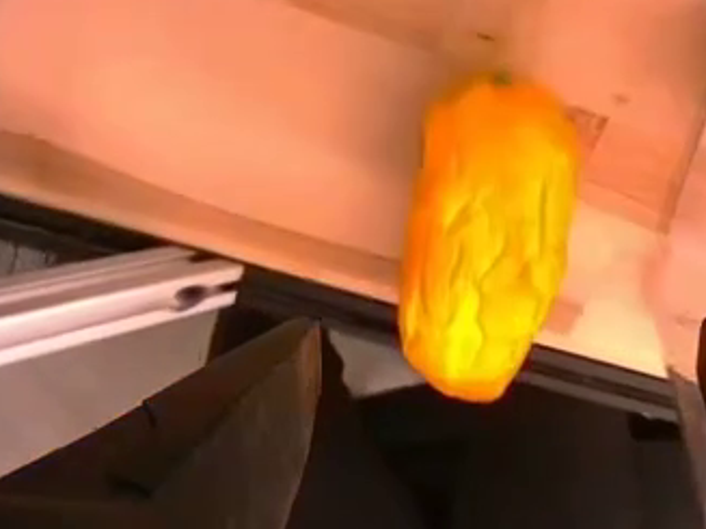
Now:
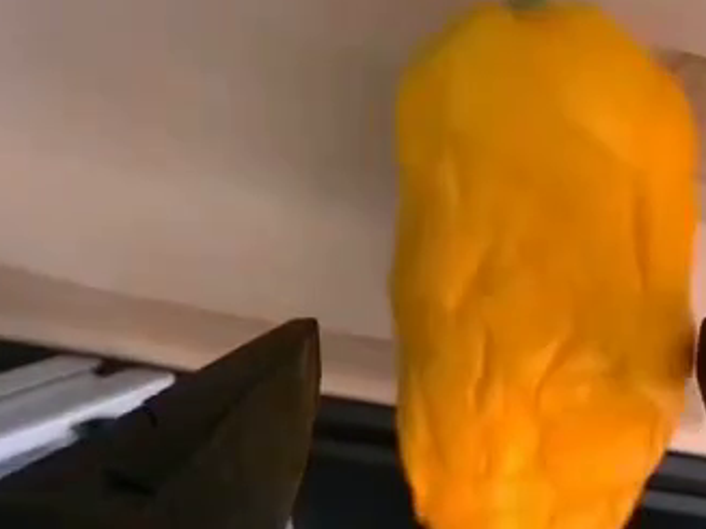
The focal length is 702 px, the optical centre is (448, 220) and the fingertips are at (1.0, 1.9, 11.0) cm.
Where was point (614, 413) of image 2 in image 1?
[519, 296]
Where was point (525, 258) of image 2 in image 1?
[485, 207]
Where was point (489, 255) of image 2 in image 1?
[467, 202]
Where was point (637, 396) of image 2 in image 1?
[533, 287]
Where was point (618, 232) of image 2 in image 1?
[532, 197]
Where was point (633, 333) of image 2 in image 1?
[534, 253]
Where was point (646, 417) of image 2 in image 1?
[533, 293]
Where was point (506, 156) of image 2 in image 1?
[482, 156]
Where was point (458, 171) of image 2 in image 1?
[458, 160]
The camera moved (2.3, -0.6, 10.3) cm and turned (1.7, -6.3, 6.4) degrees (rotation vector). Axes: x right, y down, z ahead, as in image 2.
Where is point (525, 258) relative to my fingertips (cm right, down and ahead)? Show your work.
In image 1: (485, 207)
Lens distortion: small
With the camera's turn undone = (485, 207) rotated by (-1.7, 6.3, -6.4) degrees = (562, 219)
Parallax in y = 219 − 258 = -39 px
Pixels from centre = 219 − 220 = -1 px
Depth = (focal length × move down − pixels from centre × move ahead) / parallax = (702 × (-0.6) − (-1) × 10.3) / (-39) = (-421.2 − (-10.3)) / (-39) = -410.9 / (-39) = 10.5 cm
Right of the camera = (x − centre x) × depth / focal length = (525 − 448) × 10.5 / 702 = 1.2 cm
Down from the camera = (y − centre y) × depth / focal length = (258 − 220) × 10.5 / 702 = 0.6 cm
Offset = (right, down, depth) − fingertips = (1.2, 0.6, 10.5) − (1.0, 1.9, 11.0) = (0.2, -1.3, -0.5) cm
Between the fingers? maybe
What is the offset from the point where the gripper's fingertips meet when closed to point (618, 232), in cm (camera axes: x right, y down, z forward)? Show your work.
In image 1: (532, 197)
Lens distortion: small
With the camera's turn undone = (532, 197) rotated by (-1.7, 6.3, -6.4) degrees = (609, 204)
Parallax in y = 204 − 232 = -28 px
Pixels from centre = 204 − 220 = -16 px
Depth = (focal length × move down − pixels from centre × move ahead) / parallax = (702 × (-0.6) − (-16) × 10.3) / (-28) = (-421.2 − (-164.8)) / (-28) = -256.4 / (-28) = 9.2 cm
Right of the camera = (x − centre x) × depth / focal length = (618 − 448) × 9.2 / 702 = 2.2 cm
Down from the camera = (y − centre y) × depth / focal length = (232 − 220) × 9.2 / 702 = 0.2 cm
Offset = (right, down, depth) − fingertips = (2.2, 0.2, 9.2) − (1.0, 1.9, 11.0) = (1.2, -1.7, -1.8) cm
Between the fingers? no
